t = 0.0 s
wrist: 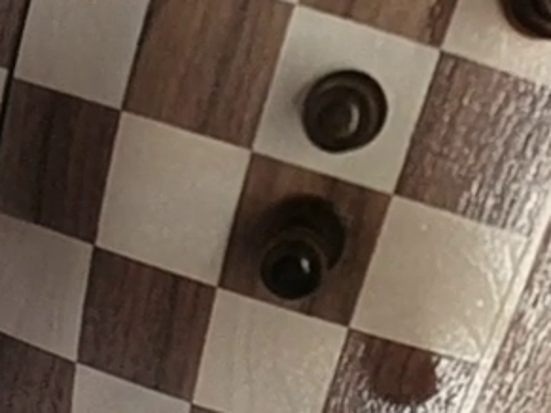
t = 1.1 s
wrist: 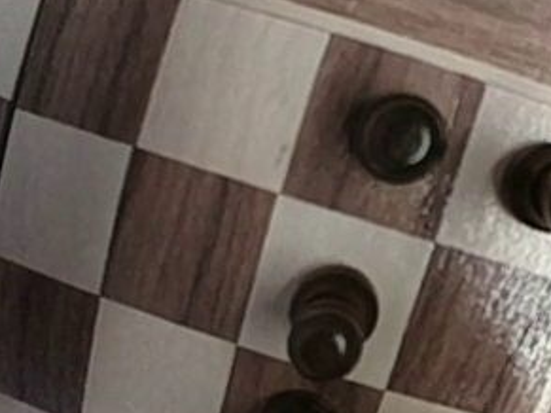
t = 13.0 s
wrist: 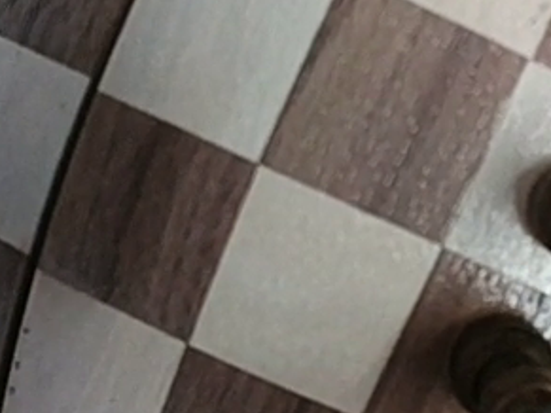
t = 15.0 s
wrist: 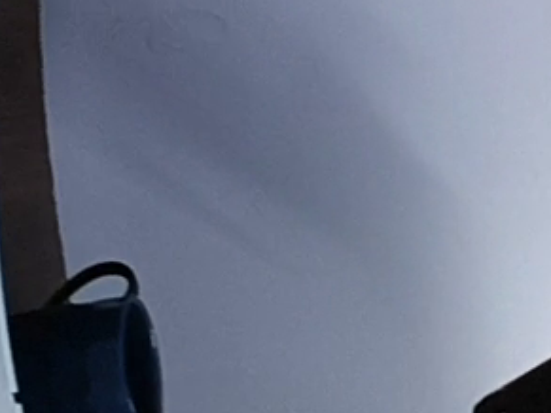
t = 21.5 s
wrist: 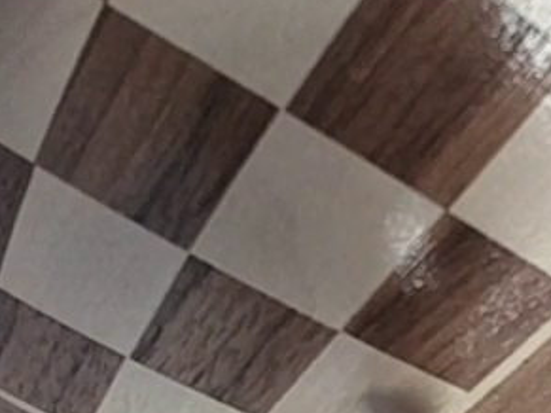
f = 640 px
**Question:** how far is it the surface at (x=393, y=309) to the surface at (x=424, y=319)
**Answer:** 0.006 m

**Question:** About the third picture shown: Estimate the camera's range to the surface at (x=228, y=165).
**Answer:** 0.094 m

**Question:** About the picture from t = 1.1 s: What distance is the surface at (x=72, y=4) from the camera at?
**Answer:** 0.120 m

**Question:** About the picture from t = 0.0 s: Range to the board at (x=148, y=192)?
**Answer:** 0.135 m

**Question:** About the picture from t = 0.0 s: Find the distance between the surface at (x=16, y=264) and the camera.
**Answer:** 0.145 m

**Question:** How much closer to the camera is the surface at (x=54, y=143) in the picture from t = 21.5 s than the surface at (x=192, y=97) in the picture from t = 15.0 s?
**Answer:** 0.448 m

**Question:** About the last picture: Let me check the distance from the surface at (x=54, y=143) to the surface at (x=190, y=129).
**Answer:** 0.023 m

